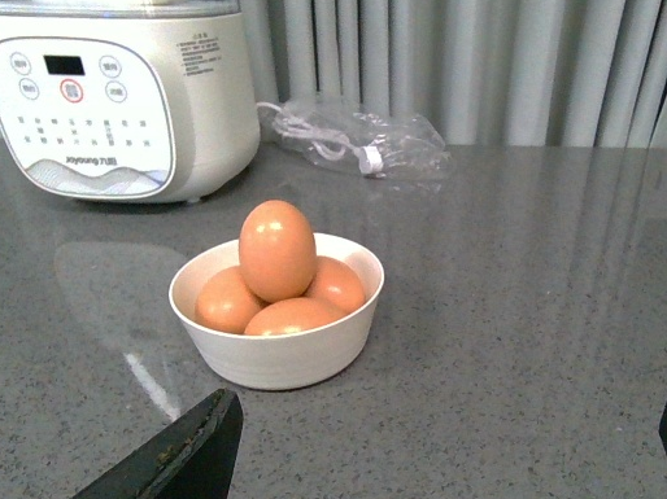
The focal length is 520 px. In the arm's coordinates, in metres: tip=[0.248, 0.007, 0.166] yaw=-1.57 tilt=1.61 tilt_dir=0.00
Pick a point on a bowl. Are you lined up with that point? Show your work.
Bowl: at (284, 357)
Going straight down, the gripper lands: below the picture
Error right in the picture ~ -0.066 m
Error up in the picture ~ 0.132 m
Picture right, in the arm's axes = (cos(yaw), sin(yaw)) = (cos(-1.57), sin(-1.57)) = (0.001, -1.000)
Picture up, in the arm's axes = (-sin(yaw), cos(yaw)) = (1.000, 0.001)
Move = error right * picture right + error up * picture up = -0.066 * (0.001, -1.000) + 0.132 * (1.000, 0.001) = (0.132, 0.066) m
Target = tip + move = (0.248, 0.007) + (0.132, 0.066) = (0.380, 0.073) m
Length of the move = sqrt(0.132**2 + 0.066**2) = 0.148 m
Lined up (within 0.02 m)? 0.148 >= 0.02, so no
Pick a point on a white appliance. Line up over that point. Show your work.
White appliance: at (114, 90)
Going straight down, the gripper lands: below the picture
Error right in the picture ~ -0.239 m
Error up in the picture ~ 0.363 m
Picture right, in the arm's axes = (cos(yaw), sin(yaw)) = (cos(-1.57), sin(-1.57)) = (0.001, -1.000)
Picture up, in the arm's axes = (-sin(yaw), cos(yaw)) = (1.000, 0.001)
Move = error right * picture right + error up * picture up = -0.239 * (0.001, -1.000) + 0.363 * (1.000, 0.001) = (0.363, 0.239) m
Target = tip + move = (0.248, 0.007) + (0.363, 0.239) = (0.611, 0.246) m
Length of the move = sqrt(0.363**2 + 0.239**2) = 0.435 m
Lined up to begin with (within 0.02 m)? 0.435 >= 0.02, so no
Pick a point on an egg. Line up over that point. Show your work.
Egg: at (277, 250)
Going straight down, the gripper lands: below the picture
Error right in the picture ~ -0.074 m
Error up in the picture ~ 0.172 m
Picture right, in the arm's axes = (cos(yaw), sin(yaw)) = (cos(-1.57), sin(-1.57)) = (0.001, -1.000)
Picture up, in the arm's axes = (-sin(yaw), cos(yaw)) = (1.000, 0.001)
Move = error right * picture right + error up * picture up = -0.074 * (0.001, -1.000) + 0.172 * (1.000, 0.001) = (0.172, 0.074) m
Target = tip + move = (0.248, 0.007) + (0.172, 0.074) = (0.420, 0.081) m
Length of the move = sqrt(0.172**2 + 0.074**2) = 0.187 m
Lined up to begin with (within 0.02 m)? 0.187 >= 0.02, so no
